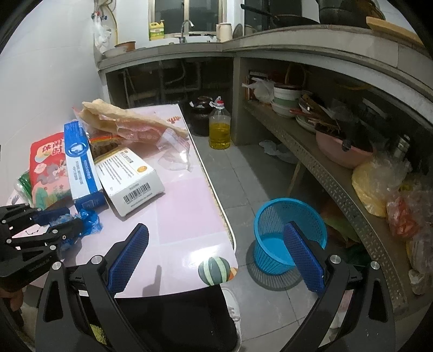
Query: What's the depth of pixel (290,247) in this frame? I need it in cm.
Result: 9.3
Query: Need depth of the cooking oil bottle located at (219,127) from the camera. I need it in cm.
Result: 113.8
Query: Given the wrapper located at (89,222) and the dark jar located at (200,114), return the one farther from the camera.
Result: dark jar
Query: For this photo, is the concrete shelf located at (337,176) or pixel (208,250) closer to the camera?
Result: pixel (208,250)
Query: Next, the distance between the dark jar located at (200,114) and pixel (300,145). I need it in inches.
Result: 35.2
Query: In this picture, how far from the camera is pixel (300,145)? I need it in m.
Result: 0.550
